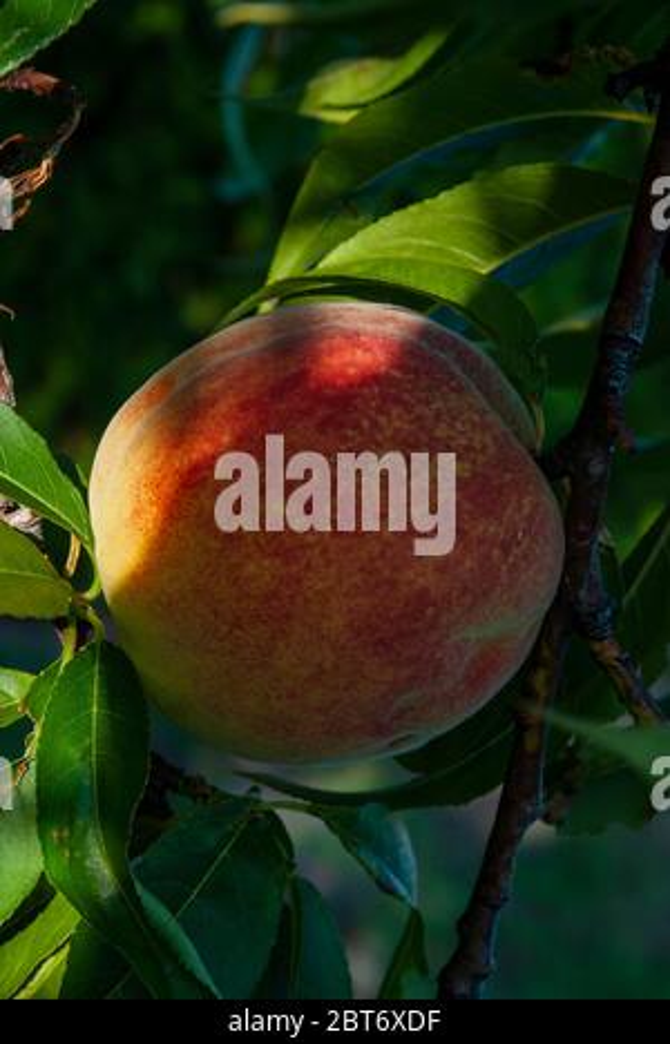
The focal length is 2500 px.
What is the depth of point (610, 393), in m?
0.387
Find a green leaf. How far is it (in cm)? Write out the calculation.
Position in the image: (423, 134)
Edges: (280, 242), (601, 68)
Span in pixels = √((601 - 280)² + (242 - 68)²) = 365 px
True span ≈ 6.5 cm
Distance = focal length · true span / span in pixels = 2500 · 6.5 / 365 = 44.5 cm
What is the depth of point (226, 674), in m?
0.370
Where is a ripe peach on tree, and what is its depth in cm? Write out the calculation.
Position in the image: (320, 590)
Edges: (159, 706), (494, 366)
Span in pixels = √((494 - 159)² + (706 - 366)²) = 477 px
True span ≈ 7.1 cm
Distance = focal length · true span / span in pixels = 2500 · 7.1 / 477 = 37.2 cm
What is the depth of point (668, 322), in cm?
46.2
